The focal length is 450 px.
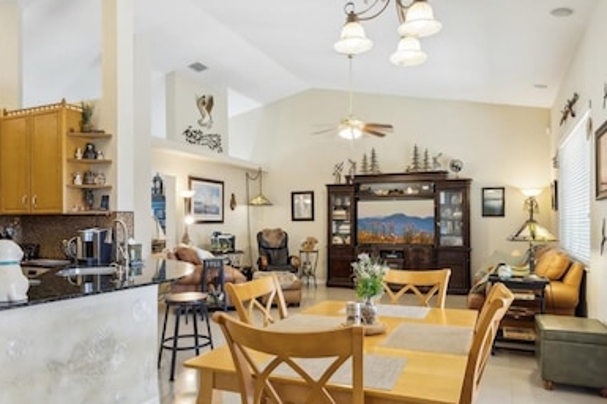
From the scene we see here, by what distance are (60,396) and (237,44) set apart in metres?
5.66

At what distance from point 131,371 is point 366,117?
7450mm

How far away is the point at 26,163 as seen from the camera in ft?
15.7

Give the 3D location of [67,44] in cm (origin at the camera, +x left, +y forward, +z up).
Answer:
(304, 607, 199)

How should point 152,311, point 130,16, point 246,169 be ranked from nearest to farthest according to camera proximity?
point 152,311 → point 130,16 → point 246,169

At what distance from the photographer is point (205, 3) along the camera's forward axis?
5508mm

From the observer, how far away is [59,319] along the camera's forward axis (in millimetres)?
2373

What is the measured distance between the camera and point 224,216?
934cm

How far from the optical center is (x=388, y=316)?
2.35 meters

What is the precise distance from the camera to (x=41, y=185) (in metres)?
4.69

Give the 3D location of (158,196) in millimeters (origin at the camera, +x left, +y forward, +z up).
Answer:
(2413, 7596, 65)

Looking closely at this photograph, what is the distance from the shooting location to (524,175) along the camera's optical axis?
26.5 ft

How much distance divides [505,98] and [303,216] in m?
4.48

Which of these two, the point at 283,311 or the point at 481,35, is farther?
the point at 481,35

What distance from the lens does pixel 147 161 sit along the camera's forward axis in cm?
640

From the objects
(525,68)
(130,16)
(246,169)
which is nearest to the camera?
(130,16)

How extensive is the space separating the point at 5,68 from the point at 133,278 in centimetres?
344

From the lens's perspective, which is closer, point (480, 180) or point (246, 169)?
point (480, 180)

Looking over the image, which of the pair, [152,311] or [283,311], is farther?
[152,311]

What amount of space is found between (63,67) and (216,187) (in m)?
3.40

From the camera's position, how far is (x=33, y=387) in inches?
87.6

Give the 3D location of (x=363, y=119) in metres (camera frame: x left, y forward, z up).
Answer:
(-1.22, 9.38, 1.64)

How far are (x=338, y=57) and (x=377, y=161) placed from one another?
9.11 ft
